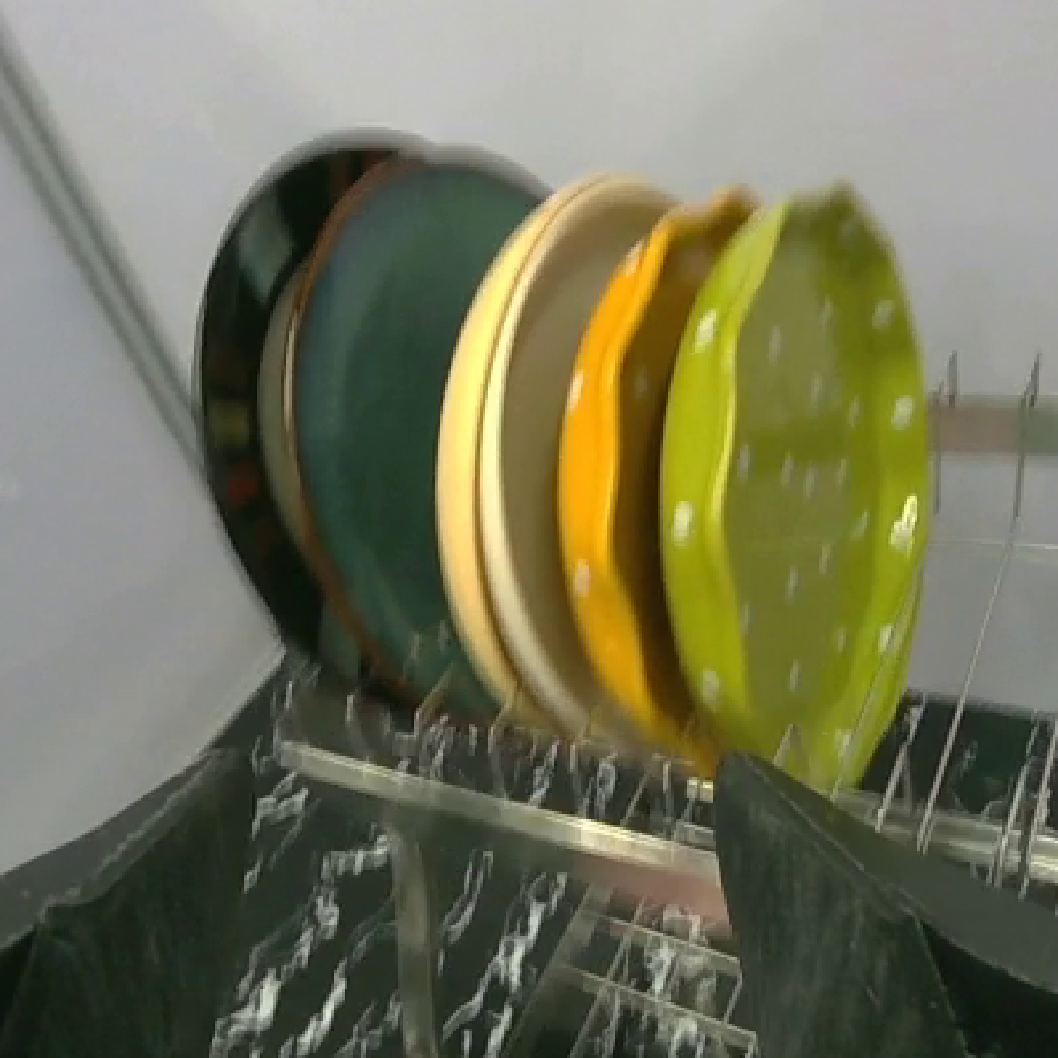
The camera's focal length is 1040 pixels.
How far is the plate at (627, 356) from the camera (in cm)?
30.3
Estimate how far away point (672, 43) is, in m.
0.548
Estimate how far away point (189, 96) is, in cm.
73.4
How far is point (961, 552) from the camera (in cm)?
68.3
